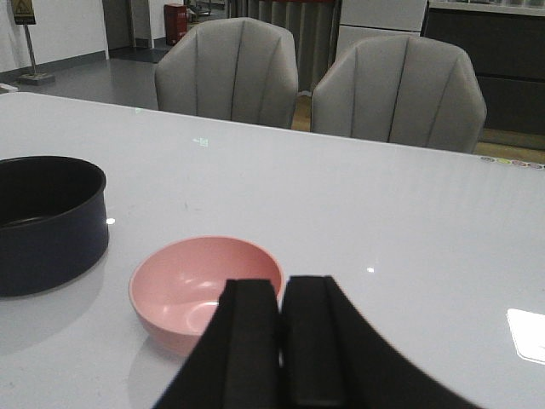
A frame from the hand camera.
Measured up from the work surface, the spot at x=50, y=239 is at 64 millimeters.
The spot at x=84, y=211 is 79 millimeters above the work surface.
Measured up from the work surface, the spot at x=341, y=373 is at 232 millimeters.
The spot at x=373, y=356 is 237 millimeters above the work surface.
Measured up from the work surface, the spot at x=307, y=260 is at 0 millimeters.
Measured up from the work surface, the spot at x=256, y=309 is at 230 millimeters.
